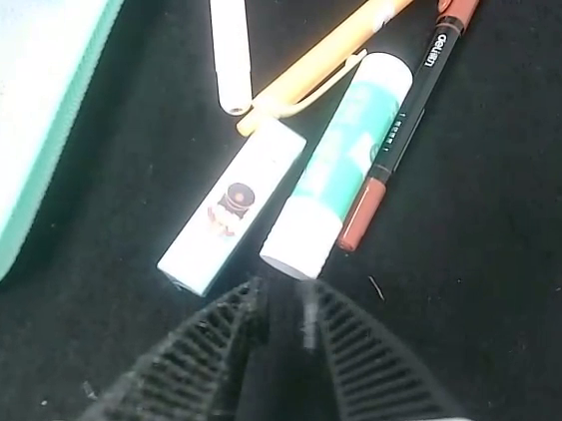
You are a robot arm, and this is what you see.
Question: Work out how long the glue stick at x=301, y=236 is. Write numbers in words.
Answer: Eighty-six millimetres

Question: Does the glue stick at x=301, y=236 fit in 46 millimetres of space side to side?
Answer: Yes

